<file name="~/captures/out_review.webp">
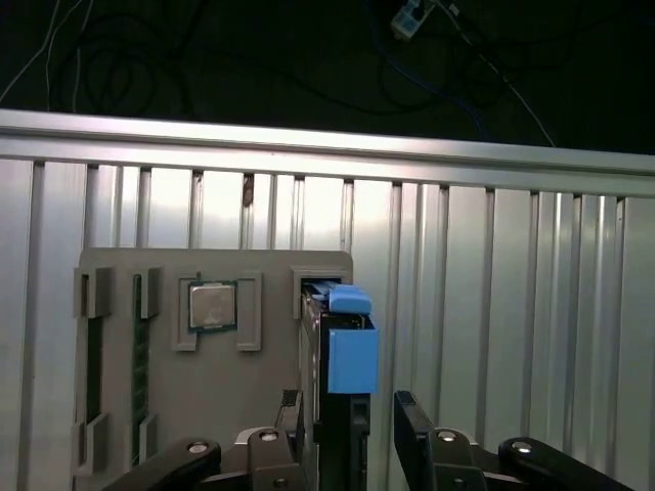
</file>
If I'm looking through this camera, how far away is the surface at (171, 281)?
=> 304 millimetres.
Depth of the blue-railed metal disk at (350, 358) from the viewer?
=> 165 millimetres.
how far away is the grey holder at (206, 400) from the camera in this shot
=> 309 millimetres.
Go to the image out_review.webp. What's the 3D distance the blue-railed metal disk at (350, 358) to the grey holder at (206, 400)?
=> 190 millimetres.
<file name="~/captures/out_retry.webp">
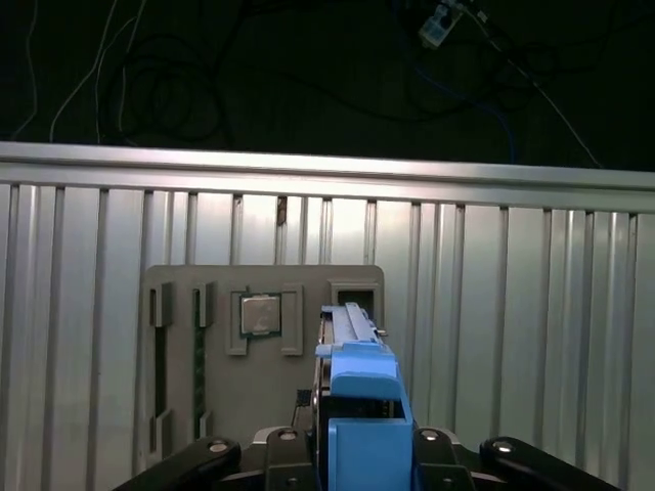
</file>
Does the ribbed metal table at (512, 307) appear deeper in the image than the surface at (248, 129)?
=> No.
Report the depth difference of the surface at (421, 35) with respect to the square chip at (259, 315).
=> 864 millimetres.
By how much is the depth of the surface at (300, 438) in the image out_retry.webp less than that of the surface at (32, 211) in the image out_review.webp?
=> 202 millimetres.
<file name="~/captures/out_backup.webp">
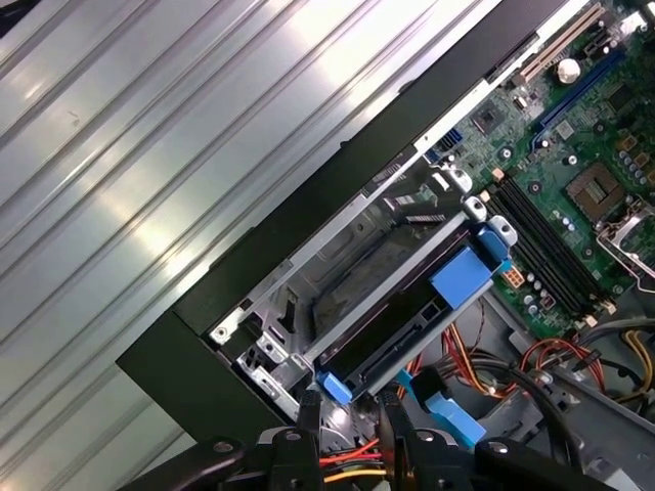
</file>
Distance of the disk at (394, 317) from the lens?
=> 203 millimetres.
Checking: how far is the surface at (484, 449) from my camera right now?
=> 103 millimetres.
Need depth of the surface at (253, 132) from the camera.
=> 344 millimetres.
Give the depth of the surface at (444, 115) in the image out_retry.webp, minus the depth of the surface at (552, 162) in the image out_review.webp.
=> 872 millimetres.
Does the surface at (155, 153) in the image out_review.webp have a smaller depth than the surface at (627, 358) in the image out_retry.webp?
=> Yes.
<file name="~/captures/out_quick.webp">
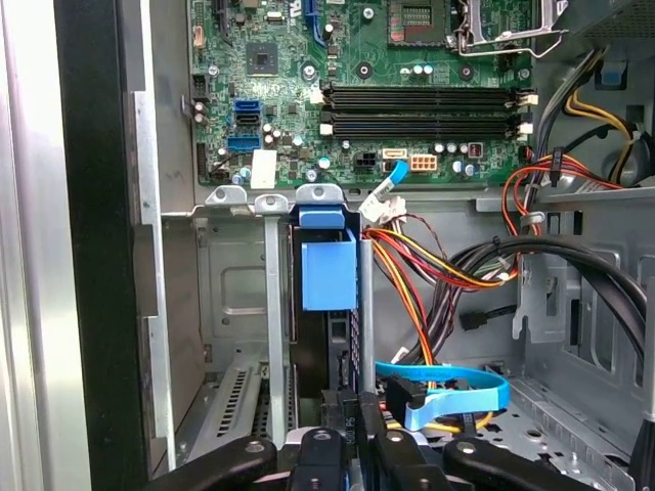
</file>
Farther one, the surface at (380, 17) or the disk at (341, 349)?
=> The surface at (380, 17).
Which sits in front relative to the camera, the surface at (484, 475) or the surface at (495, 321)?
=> The surface at (484, 475).
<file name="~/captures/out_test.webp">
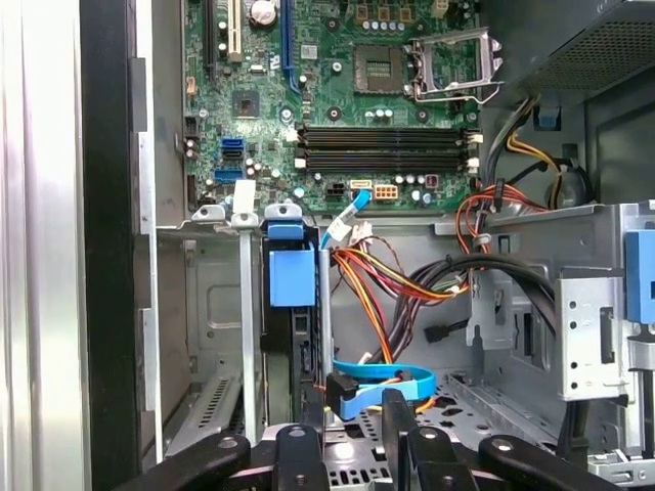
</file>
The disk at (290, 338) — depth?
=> 195 millimetres.
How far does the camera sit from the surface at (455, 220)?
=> 330 millimetres.
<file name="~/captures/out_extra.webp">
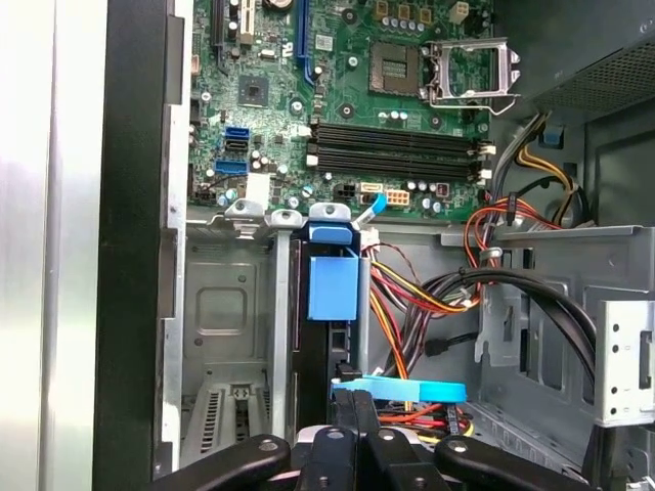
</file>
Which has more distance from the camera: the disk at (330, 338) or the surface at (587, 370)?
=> The surface at (587, 370).
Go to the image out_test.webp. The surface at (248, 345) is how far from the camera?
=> 190 millimetres.
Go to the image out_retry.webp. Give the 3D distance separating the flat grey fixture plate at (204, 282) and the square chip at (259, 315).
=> 53 millimetres.
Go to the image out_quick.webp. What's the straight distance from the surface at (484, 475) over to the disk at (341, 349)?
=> 76 millimetres.
